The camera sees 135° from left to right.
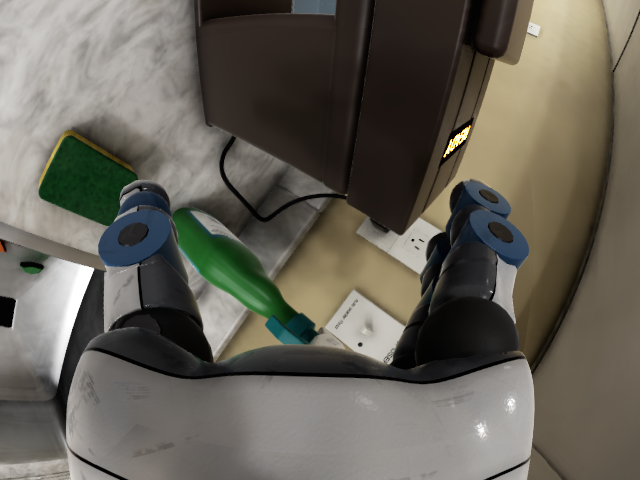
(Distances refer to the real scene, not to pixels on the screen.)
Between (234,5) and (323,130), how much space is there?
20.3 centimetres

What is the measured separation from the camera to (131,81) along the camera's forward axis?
19.1cm

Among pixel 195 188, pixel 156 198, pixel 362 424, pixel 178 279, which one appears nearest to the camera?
pixel 362 424

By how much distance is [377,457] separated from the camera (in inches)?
0.97

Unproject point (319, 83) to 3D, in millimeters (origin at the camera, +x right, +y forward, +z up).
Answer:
(0, 155, 100)

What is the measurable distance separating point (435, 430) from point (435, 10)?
0.485ft

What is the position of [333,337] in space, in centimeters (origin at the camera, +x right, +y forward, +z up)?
(1.5, 28.7, -10.7)

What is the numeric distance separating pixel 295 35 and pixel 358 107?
2.63 inches

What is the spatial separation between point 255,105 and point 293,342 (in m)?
0.209

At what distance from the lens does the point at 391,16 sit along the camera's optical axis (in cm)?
10.0

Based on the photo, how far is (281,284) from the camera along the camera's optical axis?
42.7 centimetres

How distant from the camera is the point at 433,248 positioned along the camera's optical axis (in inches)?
4.74

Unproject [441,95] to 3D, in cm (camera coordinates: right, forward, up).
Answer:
(5.9, 11.0, 7.0)

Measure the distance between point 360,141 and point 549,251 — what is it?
35.1cm

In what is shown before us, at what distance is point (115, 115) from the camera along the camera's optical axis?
198 mm

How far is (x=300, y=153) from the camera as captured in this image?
204mm

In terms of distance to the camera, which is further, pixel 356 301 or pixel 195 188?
pixel 356 301

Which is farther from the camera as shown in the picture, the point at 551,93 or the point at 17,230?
the point at 551,93

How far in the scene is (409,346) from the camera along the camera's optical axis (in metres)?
0.078

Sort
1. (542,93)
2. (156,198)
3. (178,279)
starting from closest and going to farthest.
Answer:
(178,279), (156,198), (542,93)

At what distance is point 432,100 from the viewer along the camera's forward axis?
115 millimetres

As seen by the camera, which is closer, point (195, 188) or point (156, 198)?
point (156, 198)

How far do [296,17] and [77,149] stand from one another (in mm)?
211
